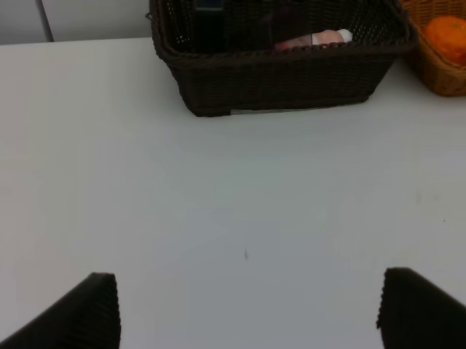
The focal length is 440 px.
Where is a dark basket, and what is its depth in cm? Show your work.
Pixel: (277, 80)
Edge pixels: (159, 58), (395, 58)
Span in the image = 395 − 159 = 236 px
Actual span ≈ 25.9 cm
Distance from the camera = focal length × actual span / span in the image = 440 × 25.9 / 236 = 48.3 cm
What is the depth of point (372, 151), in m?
0.52
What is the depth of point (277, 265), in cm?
41.9
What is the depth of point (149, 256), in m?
0.42
